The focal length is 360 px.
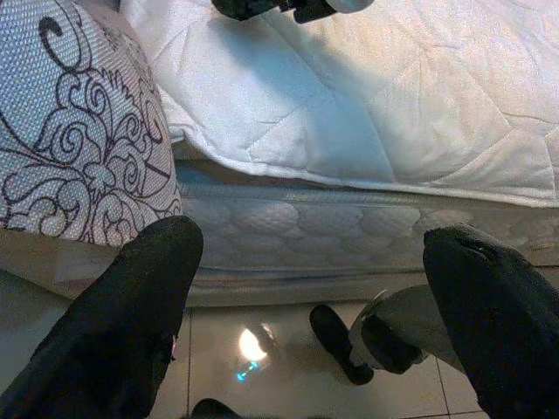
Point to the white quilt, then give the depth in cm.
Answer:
(348, 105), 29.0 cm

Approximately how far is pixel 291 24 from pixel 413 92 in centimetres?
11.8

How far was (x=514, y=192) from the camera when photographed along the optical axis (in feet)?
1.154

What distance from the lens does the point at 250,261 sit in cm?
43.6

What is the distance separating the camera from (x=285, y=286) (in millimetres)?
547

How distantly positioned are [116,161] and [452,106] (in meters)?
0.280

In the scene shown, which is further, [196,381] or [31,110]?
[196,381]

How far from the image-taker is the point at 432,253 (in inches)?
3.72

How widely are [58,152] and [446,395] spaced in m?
0.858

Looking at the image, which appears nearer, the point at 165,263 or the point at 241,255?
the point at 165,263

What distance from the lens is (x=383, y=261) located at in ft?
1.562

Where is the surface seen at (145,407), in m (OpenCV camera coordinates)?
(-0.027, 0.039, 0.070)

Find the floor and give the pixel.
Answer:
(288,367)

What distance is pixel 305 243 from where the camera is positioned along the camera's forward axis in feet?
1.308

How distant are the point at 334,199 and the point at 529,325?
26.7cm

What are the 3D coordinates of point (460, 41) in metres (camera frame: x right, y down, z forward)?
(0.164, -0.155, 0.324)

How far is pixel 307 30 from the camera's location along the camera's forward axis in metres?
0.292

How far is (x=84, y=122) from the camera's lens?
145mm

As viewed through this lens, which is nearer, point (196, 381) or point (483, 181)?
point (483, 181)
